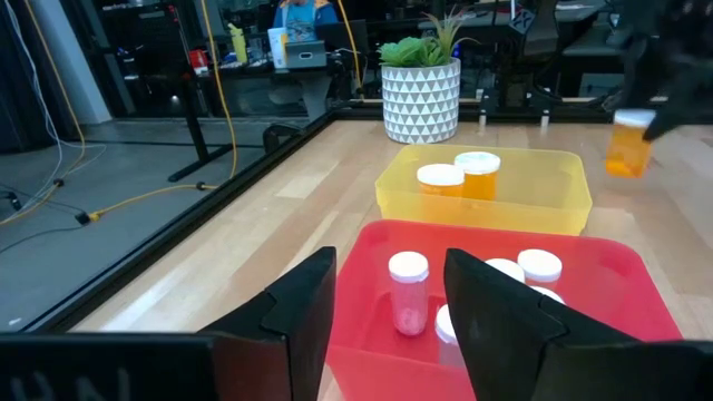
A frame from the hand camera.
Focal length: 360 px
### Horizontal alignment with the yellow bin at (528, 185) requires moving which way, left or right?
Right.

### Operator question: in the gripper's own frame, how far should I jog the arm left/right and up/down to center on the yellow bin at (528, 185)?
Right by 18 centimetres; down by 6 centimetres.

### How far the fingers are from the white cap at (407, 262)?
About 14 centimetres.

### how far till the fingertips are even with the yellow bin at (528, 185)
About 29 centimetres.

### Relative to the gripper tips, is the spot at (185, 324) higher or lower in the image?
Lower.

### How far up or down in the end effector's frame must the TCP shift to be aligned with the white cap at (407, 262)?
Down by 7 centimetres.

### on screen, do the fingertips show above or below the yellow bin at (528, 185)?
Below.

